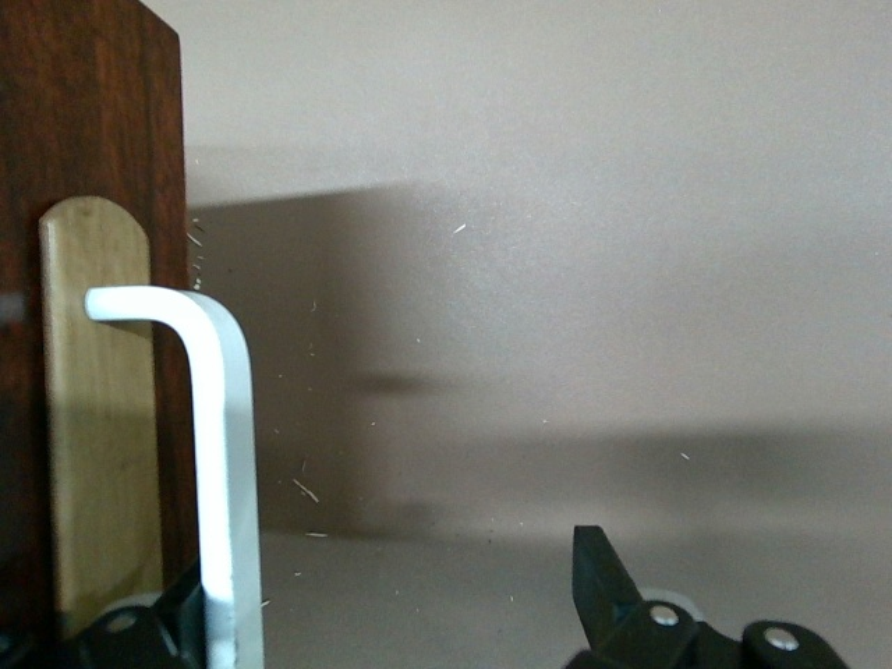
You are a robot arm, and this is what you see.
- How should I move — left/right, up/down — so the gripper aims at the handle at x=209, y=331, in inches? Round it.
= left 2, up 3
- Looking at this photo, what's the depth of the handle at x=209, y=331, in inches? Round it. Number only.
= 4
